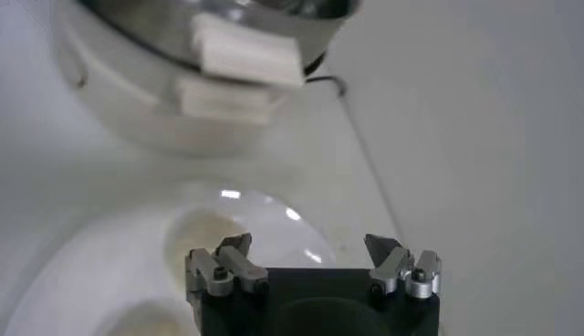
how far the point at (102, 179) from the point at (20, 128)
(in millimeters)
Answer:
90mm or so.
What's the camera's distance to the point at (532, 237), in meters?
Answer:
Roughly 0.36m from the viewpoint.
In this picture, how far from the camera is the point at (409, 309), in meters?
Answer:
Maybe 0.14m.
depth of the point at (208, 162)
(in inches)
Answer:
15in.
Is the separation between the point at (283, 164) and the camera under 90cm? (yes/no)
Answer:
yes
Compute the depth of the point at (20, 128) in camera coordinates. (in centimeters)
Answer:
The depth is 30cm.
